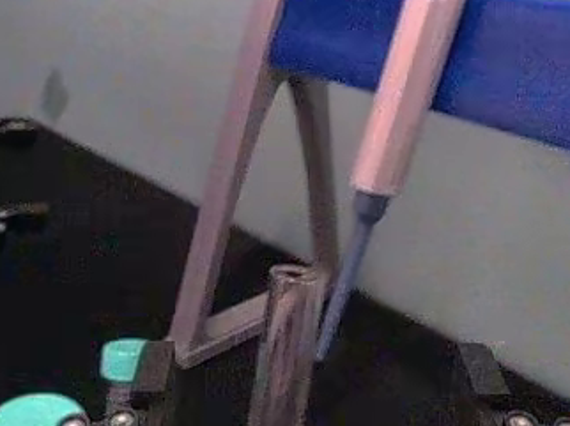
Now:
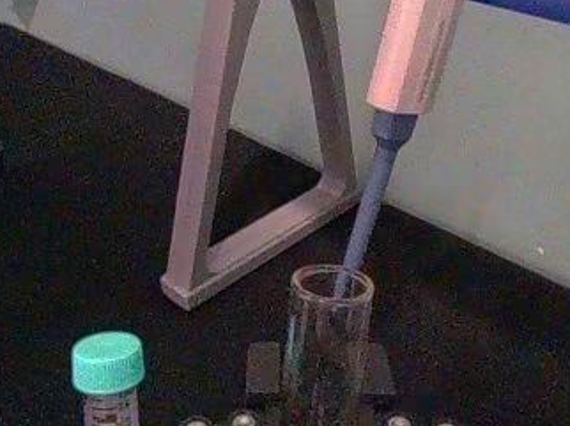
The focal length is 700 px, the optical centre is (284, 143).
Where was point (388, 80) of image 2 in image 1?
[367, 166]
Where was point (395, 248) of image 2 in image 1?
[372, 331]
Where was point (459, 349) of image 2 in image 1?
[423, 418]
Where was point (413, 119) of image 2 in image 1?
[386, 199]
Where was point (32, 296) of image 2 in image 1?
[48, 350]
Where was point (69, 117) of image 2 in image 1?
[88, 204]
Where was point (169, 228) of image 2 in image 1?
[172, 303]
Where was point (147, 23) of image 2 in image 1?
[165, 127]
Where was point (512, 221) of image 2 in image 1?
[476, 314]
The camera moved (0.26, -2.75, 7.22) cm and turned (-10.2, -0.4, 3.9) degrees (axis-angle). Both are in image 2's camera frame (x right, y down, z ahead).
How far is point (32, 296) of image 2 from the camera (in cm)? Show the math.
In image 1: (48, 350)
Lens distortion: small
Corrected for the turn = (48, 350) rotated by (10.2, 0.4, -3.9) degrees = (72, 234)
Parallax in y = 234 - 296 = -62 px
Pixels from centre = 234 - 143 = 91 px
Depth = (focal length * move down - pixels from centre * move ahead) / parallax = (700 * (-2.75) - 91 * 7.22) / (-62) = (-1925 - 657.02) / (-62) = -2582.02 / (-62) = 41.6 cm
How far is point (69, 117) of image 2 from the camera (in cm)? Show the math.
In image 1: (88, 204)
Lens distortion: small
Corrected for the turn = (88, 204) rotated by (10.2, 0.4, -3.9) degrees = (94, 92)
Parallax in x = 94 - 69 = 25 px
Pixels from centre = 94 - 284 = -190 px
Depth = (focal length * move right - pixels from centre * move ahead) / parallax = (700 * 0.26 - (-190) * 7.22) / 25 = (182 - (-1371.8)) / 25 = 1553.8 / 25 = 62.2 cm
